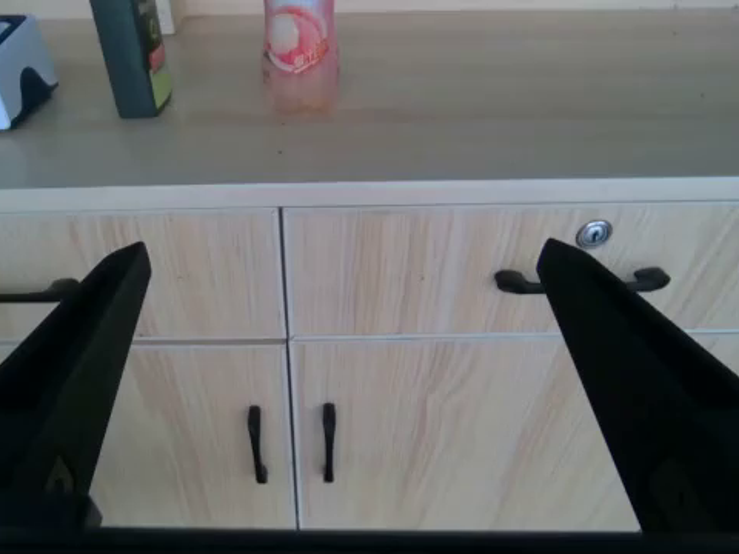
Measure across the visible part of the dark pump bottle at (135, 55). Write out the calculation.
Real size ≈ 4.9 cm
Endpoints: (106, 62), (163, 50)
Size in pixels = sqrt((163 - 106)^2 + (62 - 50)^2) = 58 px
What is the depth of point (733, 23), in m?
0.586
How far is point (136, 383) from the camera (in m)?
0.475
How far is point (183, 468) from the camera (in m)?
0.576
